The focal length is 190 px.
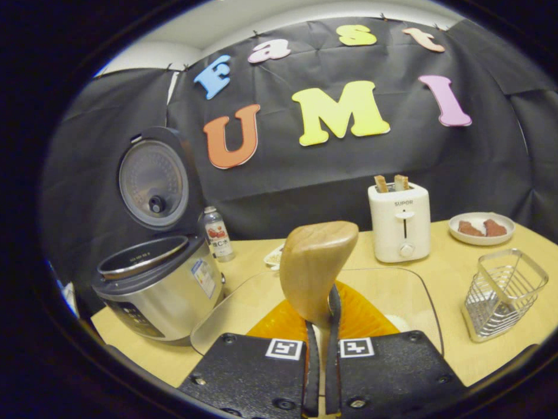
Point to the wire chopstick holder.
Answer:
[503, 292]

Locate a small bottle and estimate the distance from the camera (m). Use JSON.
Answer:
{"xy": [217, 233], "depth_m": 0.556}

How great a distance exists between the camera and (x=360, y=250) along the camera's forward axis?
452mm

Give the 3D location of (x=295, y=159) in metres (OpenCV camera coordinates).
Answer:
(0.058, -0.216, 0.710)

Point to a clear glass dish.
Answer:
(412, 286)

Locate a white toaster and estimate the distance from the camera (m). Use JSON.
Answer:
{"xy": [400, 224], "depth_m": 0.308}

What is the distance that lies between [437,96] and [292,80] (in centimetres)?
63.3

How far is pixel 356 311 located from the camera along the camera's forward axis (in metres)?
0.089

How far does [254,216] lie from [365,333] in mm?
749

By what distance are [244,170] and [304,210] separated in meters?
0.317

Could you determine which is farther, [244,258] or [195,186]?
[244,258]

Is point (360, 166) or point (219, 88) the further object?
point (219, 88)

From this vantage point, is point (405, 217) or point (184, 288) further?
point (405, 217)

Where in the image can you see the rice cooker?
(158, 280)

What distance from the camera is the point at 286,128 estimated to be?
70.3 centimetres

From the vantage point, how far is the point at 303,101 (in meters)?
0.662

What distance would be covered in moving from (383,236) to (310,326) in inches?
12.65

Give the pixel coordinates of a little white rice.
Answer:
[394, 321]

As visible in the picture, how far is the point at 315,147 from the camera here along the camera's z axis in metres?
0.679

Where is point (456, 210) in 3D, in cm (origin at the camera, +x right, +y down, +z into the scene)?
(69.4, 0.1, 51.4)

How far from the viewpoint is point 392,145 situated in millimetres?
575

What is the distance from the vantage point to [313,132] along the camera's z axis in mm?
671

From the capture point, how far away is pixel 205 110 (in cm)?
80.7
